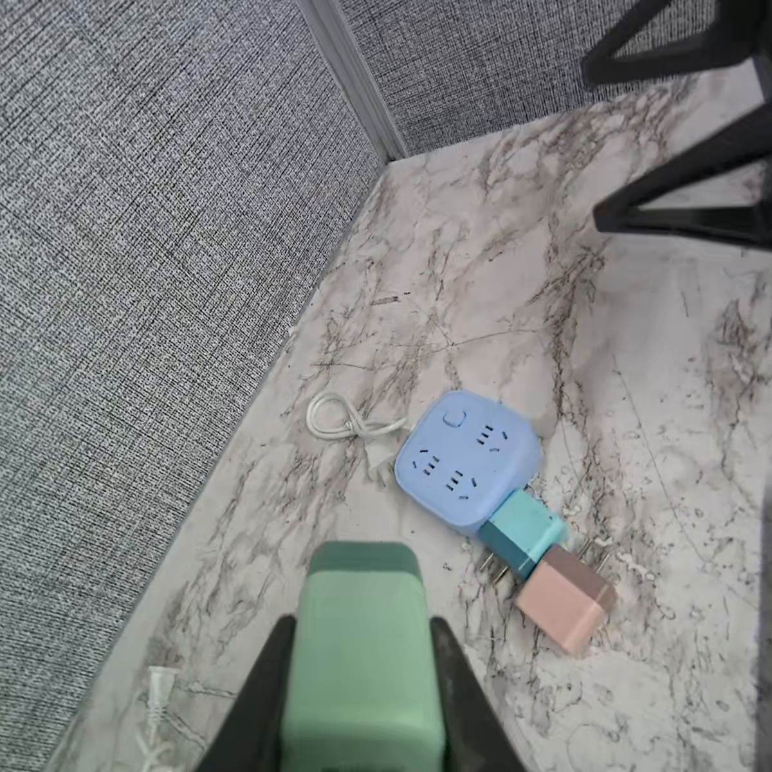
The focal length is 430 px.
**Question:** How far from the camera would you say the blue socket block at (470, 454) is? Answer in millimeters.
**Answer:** 342 millimeters

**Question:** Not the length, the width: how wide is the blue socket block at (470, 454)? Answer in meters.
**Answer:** 0.096 meters

